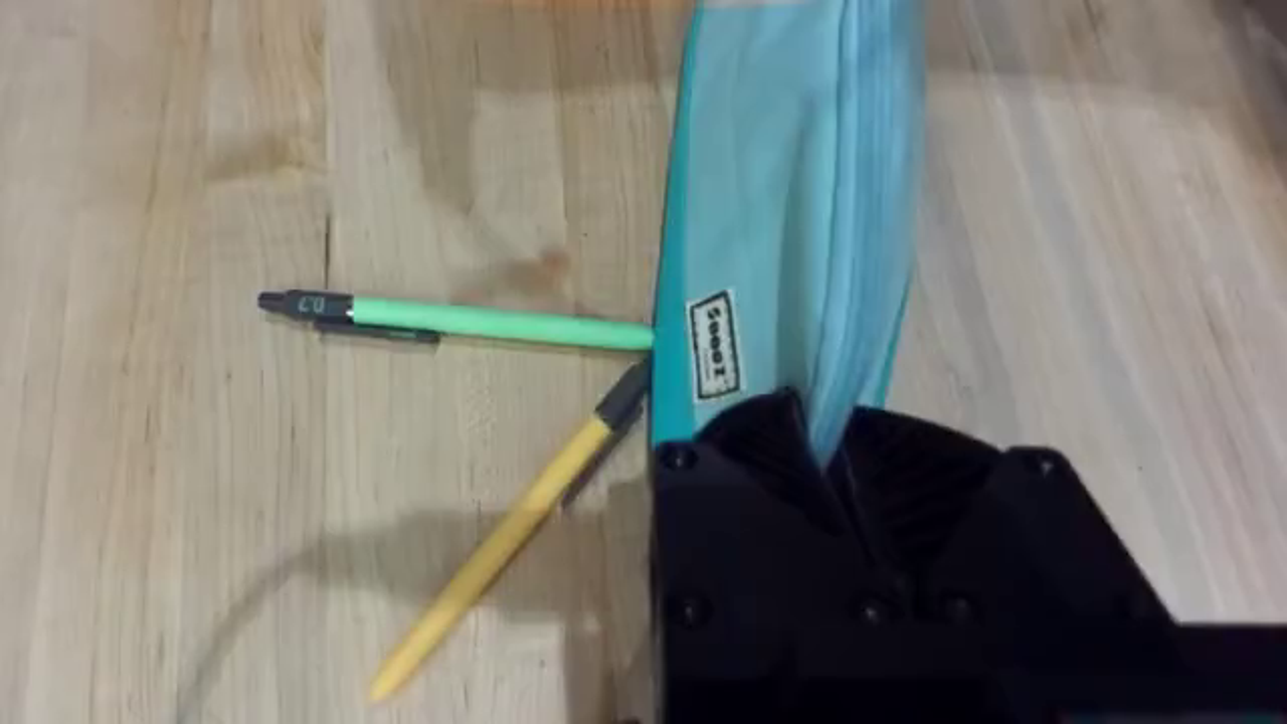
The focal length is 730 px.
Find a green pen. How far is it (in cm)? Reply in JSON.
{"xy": [342, 312], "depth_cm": 26.1}
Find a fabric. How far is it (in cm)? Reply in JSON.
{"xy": [785, 274], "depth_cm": 20.7}
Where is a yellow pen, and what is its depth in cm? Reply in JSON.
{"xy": [610, 421], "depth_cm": 25.6}
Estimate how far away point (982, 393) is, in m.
0.28
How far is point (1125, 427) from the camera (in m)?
0.28
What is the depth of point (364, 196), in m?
0.28
